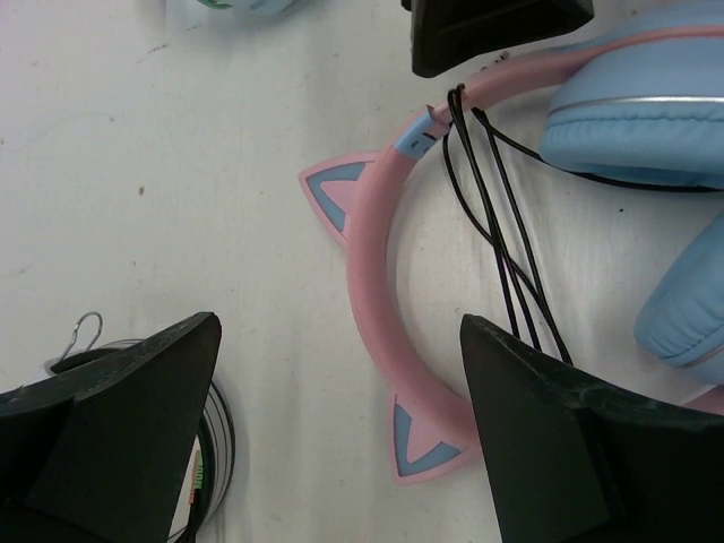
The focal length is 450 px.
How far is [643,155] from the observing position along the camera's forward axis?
0.478 feet

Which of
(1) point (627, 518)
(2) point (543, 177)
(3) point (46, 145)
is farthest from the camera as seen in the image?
(3) point (46, 145)

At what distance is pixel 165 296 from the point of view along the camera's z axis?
32.3cm

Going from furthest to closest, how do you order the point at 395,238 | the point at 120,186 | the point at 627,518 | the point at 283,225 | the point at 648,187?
the point at 120,186, the point at 283,225, the point at 395,238, the point at 648,187, the point at 627,518

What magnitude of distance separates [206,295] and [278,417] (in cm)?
9.8

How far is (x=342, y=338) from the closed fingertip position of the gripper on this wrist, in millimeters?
115

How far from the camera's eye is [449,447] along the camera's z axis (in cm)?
21.3

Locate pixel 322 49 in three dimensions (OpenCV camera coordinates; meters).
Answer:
(-0.019, -0.144, 0.280)

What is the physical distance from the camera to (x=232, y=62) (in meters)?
0.311

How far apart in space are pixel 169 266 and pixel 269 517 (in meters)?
0.185

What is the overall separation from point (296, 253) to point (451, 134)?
0.116 meters

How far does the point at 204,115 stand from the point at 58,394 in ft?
0.917

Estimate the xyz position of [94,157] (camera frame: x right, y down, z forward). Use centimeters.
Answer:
(-21.6, -9.8, 36.7)

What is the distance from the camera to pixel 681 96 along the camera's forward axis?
5.31 inches

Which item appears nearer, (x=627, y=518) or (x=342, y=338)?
(x=627, y=518)

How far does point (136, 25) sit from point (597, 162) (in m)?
0.366

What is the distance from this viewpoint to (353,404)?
25.7cm

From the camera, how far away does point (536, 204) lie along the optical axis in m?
0.222

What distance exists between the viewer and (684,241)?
0.195 meters

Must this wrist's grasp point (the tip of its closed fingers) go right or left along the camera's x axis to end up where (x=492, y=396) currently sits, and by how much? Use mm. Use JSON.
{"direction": "right", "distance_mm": 42}

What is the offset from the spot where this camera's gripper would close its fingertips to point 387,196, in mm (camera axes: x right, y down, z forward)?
(23, -58, 81)

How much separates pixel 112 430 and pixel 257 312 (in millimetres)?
202

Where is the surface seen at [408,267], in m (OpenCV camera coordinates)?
(0.031, -0.005, 0.248)

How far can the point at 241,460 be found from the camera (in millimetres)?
287

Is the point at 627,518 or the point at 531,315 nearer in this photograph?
the point at 627,518

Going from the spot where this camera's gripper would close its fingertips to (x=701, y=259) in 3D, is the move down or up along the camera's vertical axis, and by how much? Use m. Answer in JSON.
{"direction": "up", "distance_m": 0.022}

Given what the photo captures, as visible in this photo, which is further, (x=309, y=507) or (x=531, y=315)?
(x=309, y=507)
